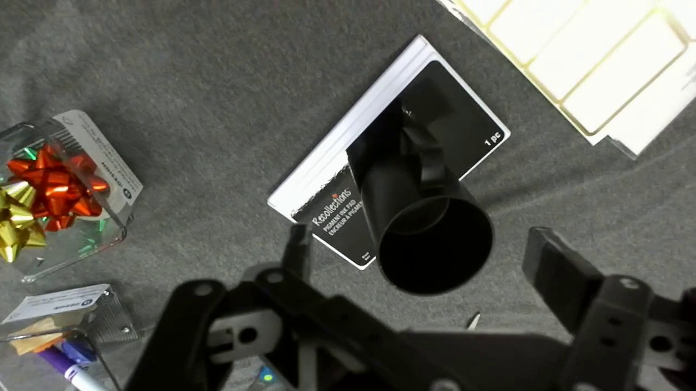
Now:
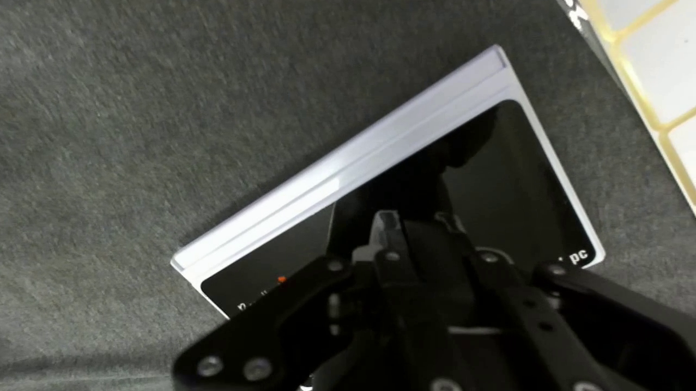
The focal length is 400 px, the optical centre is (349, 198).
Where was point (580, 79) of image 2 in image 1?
[477, 50]
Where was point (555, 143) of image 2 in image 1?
[473, 87]
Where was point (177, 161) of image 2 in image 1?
[266, 144]
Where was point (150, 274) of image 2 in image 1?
[255, 220]
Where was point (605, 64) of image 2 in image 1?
[488, 40]
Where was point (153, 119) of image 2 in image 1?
[250, 122]
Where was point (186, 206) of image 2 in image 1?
[274, 170]
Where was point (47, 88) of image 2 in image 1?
[189, 117]
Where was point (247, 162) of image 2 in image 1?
[306, 136]
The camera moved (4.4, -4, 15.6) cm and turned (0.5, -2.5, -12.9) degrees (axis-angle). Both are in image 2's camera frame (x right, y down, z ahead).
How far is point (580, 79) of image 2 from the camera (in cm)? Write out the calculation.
In image 1: (477, 50)
Lens distortion: small
With the camera's turn undone = (477, 50) rotated by (-0.5, 2.5, 12.9) degrees = (526, 86)
Parallax in x = 526 − 580 = -54 px
Pixels from centre = 526 − 349 = 177 px
Depth = (focal length × move right − pixels from centre × move ahead) ÷ parallax = (400 × 4.4 − 177 × 15.6) ÷ (-54) = (1760 − 2761.2) ÷ (-54) = -1001.2 ÷ (-54) = 18.5 cm
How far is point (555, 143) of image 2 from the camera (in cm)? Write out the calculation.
In image 1: (473, 87)
Lens distortion: small
With the camera's turn undone = (473, 87) rotated by (-0.5, 2.5, 12.9) degrees = (514, 122)
Parallax in x = 514 − 555 = -41 px
Pixels from centre = 514 − 349 = 165 px
Depth = (focal length × move right − pixels from centre × move ahead) ÷ parallax = (400 × 4.4 − 165 × 15.6) ÷ (-41) = (1760 − 2574) ÷ (-41) = -814 ÷ (-41) = 19.9 cm
